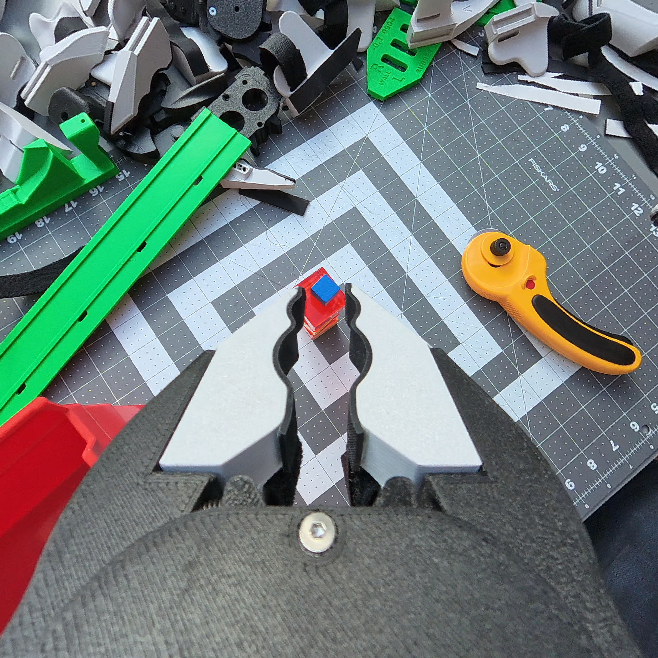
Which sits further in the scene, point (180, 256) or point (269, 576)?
point (180, 256)

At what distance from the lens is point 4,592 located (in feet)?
0.746

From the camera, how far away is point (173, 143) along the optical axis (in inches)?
9.77

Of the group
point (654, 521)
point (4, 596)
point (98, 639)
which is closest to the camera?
point (98, 639)

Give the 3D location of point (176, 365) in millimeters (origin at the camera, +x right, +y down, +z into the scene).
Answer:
(-124, 28, 252)

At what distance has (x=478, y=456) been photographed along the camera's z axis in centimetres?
6.6

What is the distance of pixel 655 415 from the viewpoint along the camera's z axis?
0.875 ft

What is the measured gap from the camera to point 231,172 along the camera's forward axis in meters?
0.253

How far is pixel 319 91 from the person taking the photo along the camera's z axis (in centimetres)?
26.1

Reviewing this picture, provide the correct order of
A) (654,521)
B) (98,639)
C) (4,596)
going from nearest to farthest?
(98,639), (4,596), (654,521)

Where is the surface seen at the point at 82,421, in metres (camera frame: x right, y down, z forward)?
(-0.125, 0.046, 0.158)

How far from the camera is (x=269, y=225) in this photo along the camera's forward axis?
0.269 metres

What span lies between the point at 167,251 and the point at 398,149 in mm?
229

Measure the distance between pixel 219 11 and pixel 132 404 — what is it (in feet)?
1.097

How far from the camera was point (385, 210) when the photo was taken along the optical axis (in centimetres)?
27.6

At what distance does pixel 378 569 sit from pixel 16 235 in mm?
360

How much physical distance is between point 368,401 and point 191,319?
0.219 metres

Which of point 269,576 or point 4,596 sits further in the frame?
point 4,596

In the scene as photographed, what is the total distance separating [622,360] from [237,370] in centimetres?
30.6

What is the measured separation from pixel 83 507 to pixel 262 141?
0.974 ft

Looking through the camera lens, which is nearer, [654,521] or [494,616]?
[494,616]

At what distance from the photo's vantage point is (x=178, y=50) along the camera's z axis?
252 millimetres

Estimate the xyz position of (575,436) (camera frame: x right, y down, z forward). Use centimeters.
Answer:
(20.5, 8.8, 26.2)
